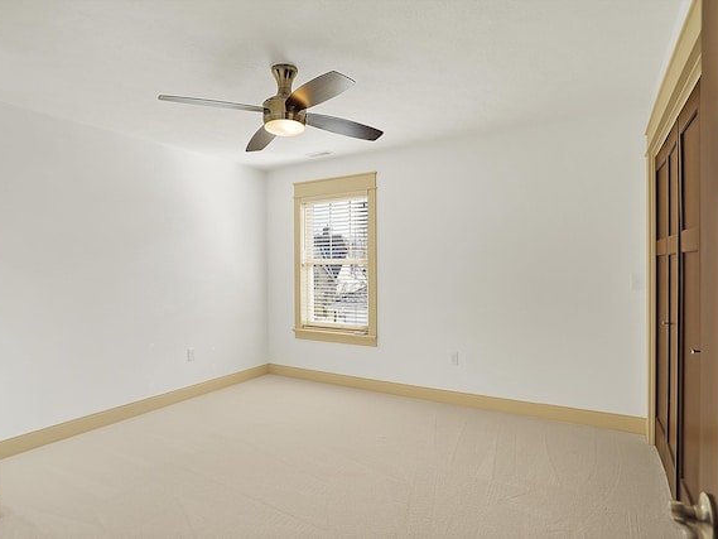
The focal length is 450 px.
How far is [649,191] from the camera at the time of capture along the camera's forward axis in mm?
3389

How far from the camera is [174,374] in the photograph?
4.53 meters

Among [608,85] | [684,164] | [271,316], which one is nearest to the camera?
[684,164]

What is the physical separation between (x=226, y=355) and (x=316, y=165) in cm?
239

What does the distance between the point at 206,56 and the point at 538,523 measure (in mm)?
3113

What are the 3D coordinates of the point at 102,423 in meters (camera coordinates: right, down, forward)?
(-2.17, 1.31, 3.85)

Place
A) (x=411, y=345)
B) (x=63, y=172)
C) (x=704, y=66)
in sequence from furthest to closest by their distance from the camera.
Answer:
(x=411, y=345), (x=63, y=172), (x=704, y=66)

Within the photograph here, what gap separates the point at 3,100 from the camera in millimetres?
3208

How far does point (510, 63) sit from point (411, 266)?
7.50 ft

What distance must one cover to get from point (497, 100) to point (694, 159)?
1.56 metres

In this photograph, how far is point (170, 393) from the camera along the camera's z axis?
4459 millimetres

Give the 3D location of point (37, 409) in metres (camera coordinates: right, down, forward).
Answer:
(-2.43, 1.06, 3.43)

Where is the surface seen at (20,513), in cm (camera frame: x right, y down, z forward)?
(-186, 134, 251)

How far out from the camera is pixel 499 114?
3.61 m

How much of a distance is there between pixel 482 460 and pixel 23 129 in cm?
409

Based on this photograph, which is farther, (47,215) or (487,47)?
(47,215)

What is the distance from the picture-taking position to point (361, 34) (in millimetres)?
2340

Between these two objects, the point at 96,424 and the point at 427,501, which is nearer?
the point at 427,501

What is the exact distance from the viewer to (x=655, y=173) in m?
3.22

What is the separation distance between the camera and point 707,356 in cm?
82

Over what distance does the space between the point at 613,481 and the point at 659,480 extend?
0.28m

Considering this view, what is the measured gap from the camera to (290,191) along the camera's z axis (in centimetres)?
545

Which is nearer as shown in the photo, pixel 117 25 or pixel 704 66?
pixel 704 66
